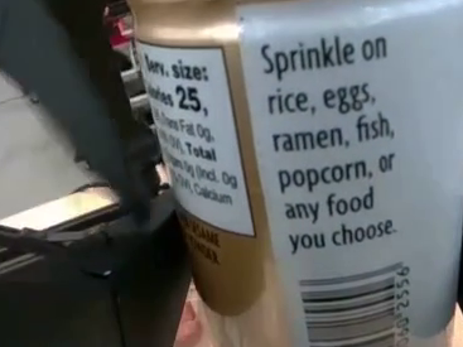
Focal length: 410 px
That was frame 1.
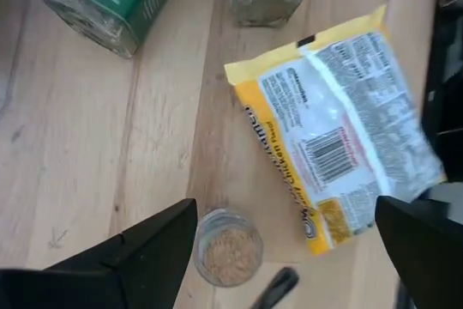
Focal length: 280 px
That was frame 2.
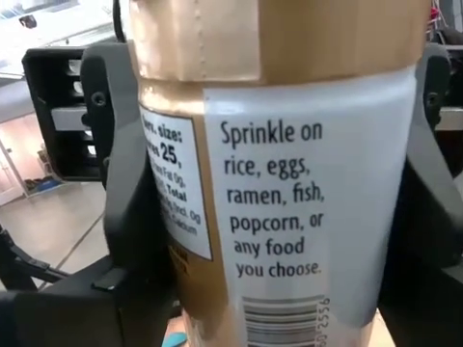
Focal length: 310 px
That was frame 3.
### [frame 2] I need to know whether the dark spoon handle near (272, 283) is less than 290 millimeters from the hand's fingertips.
yes

